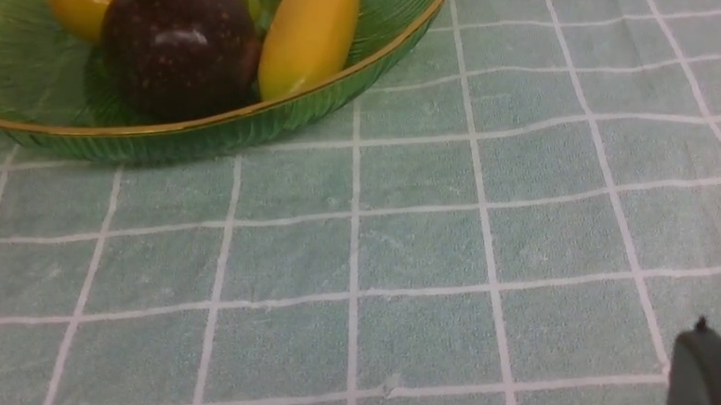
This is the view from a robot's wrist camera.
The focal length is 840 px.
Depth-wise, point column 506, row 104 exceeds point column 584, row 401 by 109 millimetres.
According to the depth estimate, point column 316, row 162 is 342 millimetres from the camera.
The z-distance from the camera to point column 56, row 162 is 361 millimetres.
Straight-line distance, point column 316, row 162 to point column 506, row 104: 86 millimetres.
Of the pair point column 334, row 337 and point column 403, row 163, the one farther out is point column 403, row 163.
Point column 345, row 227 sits 313 millimetres from the camera.
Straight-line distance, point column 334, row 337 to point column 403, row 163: 88 millimetres.
